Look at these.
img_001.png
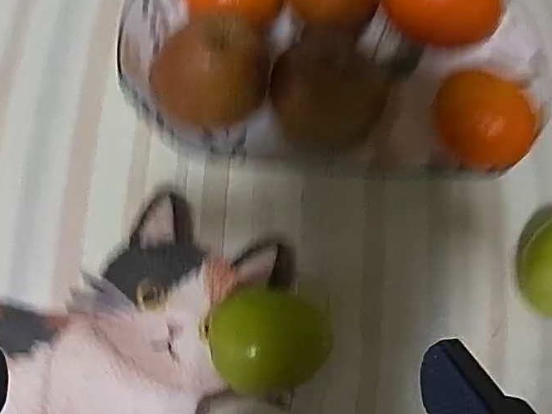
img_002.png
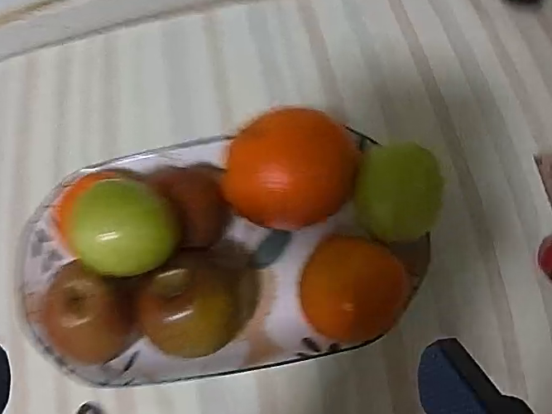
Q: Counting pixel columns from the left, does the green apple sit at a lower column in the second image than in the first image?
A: yes
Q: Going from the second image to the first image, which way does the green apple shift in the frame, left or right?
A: right
